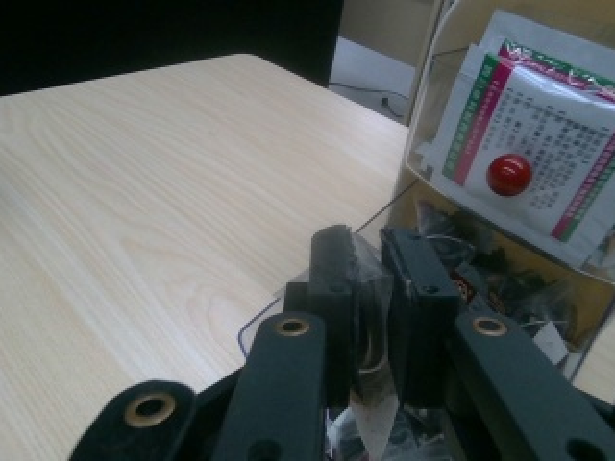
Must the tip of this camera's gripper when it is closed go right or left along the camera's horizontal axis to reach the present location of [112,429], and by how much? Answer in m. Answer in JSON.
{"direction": "left", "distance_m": 0.038}

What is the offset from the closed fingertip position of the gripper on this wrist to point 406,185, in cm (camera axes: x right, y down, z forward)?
(4.4, -3.3, 12.9)

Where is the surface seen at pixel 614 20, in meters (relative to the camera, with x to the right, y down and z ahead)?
(0.146, -0.101, 0.191)

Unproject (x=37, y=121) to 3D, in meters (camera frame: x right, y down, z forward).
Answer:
(-0.268, -0.108, 0.425)

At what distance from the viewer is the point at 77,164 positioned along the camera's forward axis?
37.8cm

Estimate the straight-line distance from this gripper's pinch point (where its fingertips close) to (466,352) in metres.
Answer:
0.049

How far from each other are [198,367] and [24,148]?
289 millimetres

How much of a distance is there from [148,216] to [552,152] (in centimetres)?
28.3

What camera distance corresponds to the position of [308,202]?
0.370 meters

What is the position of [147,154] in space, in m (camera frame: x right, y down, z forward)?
(-0.151, -0.072, 0.400)

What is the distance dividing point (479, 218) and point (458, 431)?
147 millimetres

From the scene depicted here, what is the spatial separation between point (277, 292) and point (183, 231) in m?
0.094

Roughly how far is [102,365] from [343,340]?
0.206 meters

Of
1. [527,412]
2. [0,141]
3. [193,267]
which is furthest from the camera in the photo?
[0,141]

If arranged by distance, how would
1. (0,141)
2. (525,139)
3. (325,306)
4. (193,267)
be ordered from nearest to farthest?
(325,306)
(525,139)
(193,267)
(0,141)

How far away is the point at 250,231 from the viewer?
334mm

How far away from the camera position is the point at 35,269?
0.928ft

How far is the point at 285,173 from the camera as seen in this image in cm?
40.1

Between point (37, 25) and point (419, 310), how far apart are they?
0.972 meters

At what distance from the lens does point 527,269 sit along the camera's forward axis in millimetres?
229

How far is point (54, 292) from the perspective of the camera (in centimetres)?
27.0

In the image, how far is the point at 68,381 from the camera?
8.95 inches

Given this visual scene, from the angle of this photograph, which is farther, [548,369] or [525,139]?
[525,139]

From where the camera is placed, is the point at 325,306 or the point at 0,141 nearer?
the point at 325,306

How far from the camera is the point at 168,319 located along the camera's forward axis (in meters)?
0.263

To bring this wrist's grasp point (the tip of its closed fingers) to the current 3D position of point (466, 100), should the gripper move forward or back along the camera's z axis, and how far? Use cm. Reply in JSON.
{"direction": "forward", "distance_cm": 6.7}

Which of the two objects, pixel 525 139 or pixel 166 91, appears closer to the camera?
pixel 525 139
